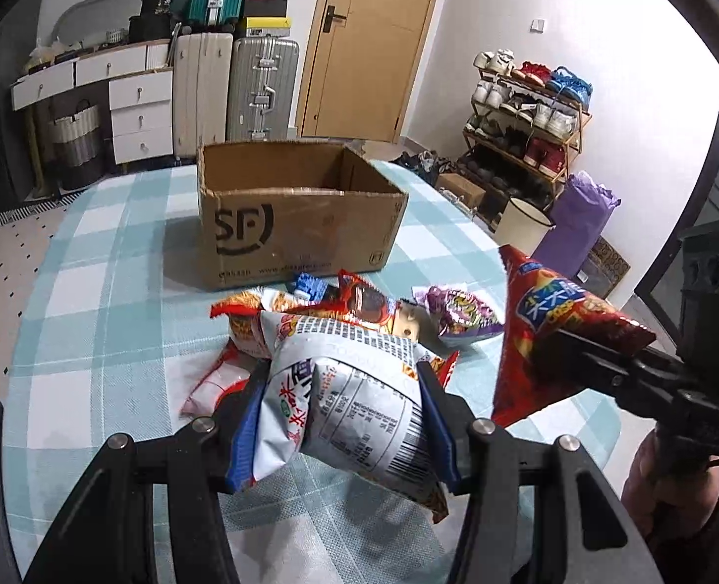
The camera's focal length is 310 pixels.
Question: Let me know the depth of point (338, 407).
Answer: 8.9 cm

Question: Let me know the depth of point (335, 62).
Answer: 237.1 cm

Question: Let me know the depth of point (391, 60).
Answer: 256.5 cm

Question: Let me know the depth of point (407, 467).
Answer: 8.5 cm

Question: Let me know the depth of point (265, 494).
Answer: 20.2 cm

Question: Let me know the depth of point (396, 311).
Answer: 36.3 cm

